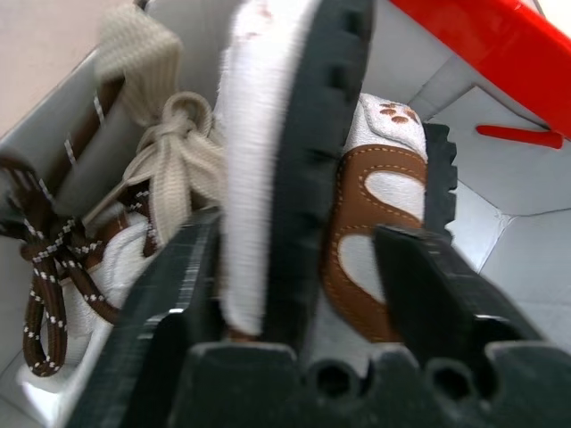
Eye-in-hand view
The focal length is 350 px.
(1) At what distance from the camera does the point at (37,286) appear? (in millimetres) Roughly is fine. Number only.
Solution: 103
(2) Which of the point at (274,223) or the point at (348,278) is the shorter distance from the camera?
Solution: point at (274,223)
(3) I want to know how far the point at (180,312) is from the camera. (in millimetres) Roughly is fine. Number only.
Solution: 60
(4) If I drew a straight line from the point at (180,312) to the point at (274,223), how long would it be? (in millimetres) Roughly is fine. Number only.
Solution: 27
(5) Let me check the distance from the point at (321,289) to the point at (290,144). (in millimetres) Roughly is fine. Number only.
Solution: 44
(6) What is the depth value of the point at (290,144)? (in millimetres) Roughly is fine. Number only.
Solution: 77
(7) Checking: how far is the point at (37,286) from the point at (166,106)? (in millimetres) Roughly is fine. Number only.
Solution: 66
